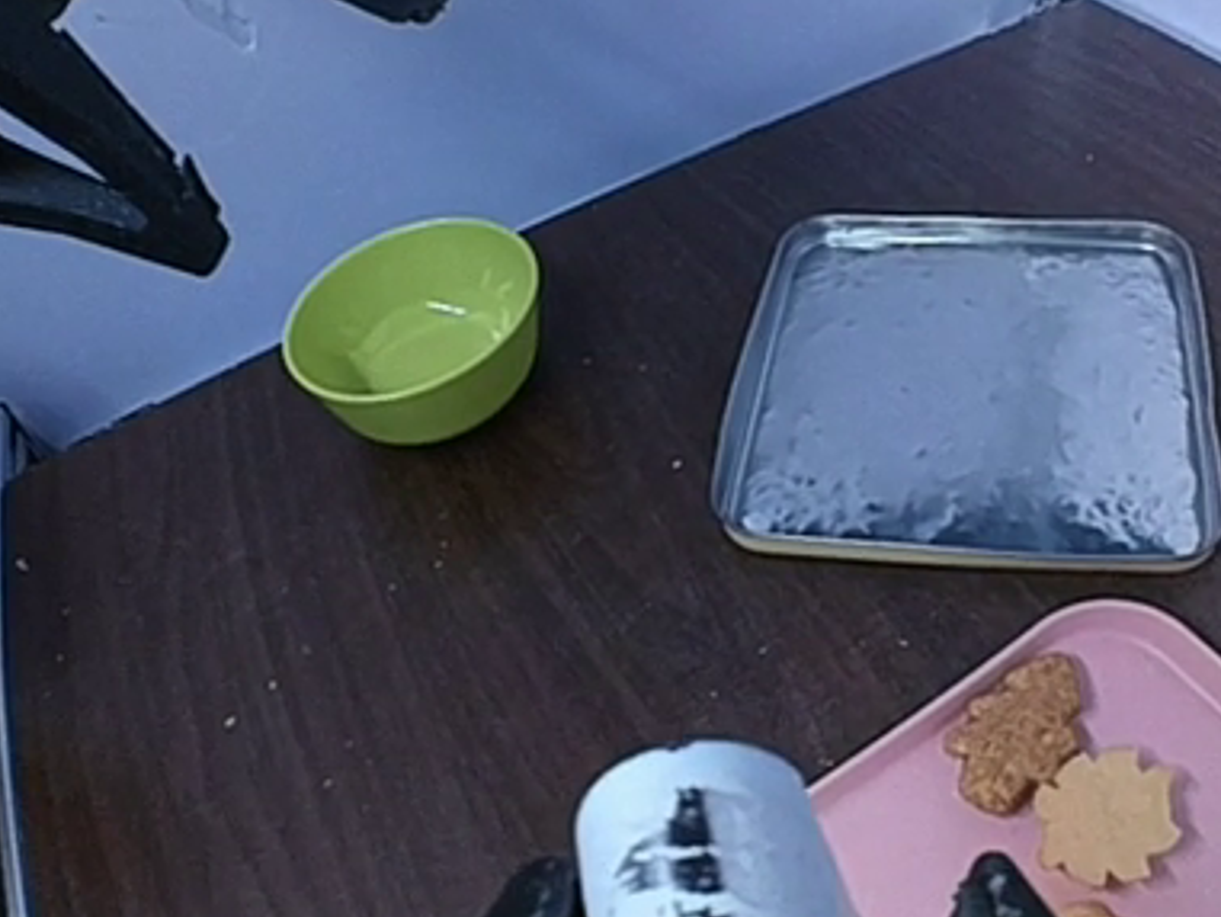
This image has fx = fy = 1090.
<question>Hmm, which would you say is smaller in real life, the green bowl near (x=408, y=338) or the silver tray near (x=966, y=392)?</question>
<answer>the green bowl</answer>
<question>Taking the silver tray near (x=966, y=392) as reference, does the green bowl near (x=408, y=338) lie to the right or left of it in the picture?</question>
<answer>left</answer>
